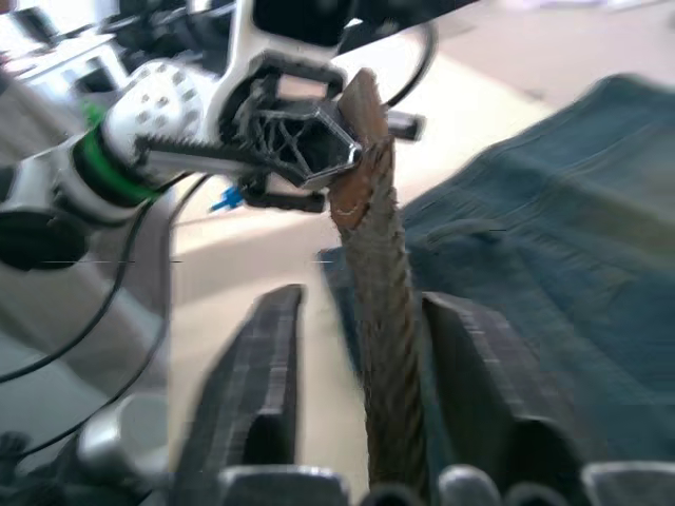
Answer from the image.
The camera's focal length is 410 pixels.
> Which one is deeper in the image, point [401, 468] or point [600, 114]? Return JSON.
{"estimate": "point [600, 114]"}
> Which one is deeper in the image, point [628, 128] or point [372, 134]? Return JSON.
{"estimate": "point [628, 128]"}
> Which one is deeper in the image, point [617, 359] or point [616, 427]? Return JSON.
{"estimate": "point [617, 359]"}
> Tell me the distance between point [628, 128] and point [616, 427]. (Unit: centimeters) Return JSON.
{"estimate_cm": 27.6}
> I want to know how far point [372, 134] is from point [617, 359]. (Unit: centimeters) Return JSON.
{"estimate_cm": 18.7}
